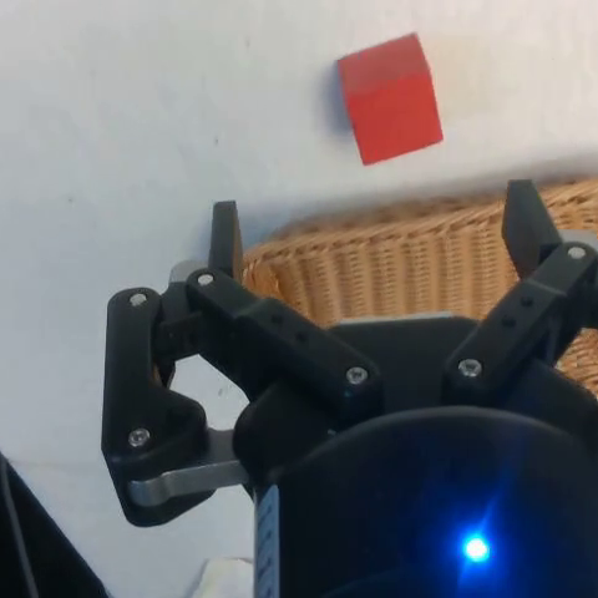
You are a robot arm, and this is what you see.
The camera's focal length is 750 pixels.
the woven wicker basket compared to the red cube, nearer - the red cube
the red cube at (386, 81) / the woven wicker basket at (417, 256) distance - 6.2 in
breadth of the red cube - 1.9 in
